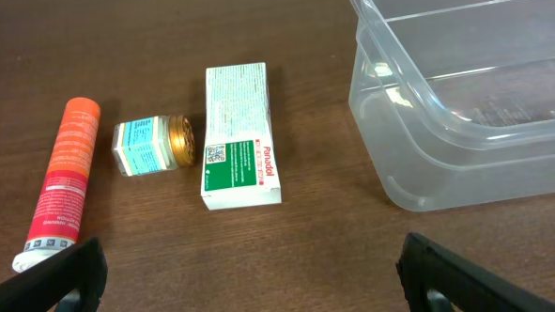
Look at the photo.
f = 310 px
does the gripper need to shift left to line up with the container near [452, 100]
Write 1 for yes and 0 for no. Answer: 0
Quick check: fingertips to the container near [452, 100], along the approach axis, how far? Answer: About 6.8 in.
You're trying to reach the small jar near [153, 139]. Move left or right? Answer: Left.
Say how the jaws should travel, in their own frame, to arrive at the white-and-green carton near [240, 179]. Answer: Left: 0.4 in, down: 1.4 in, forward: 3.8 in.
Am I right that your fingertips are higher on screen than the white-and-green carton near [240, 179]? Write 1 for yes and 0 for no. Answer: 0.
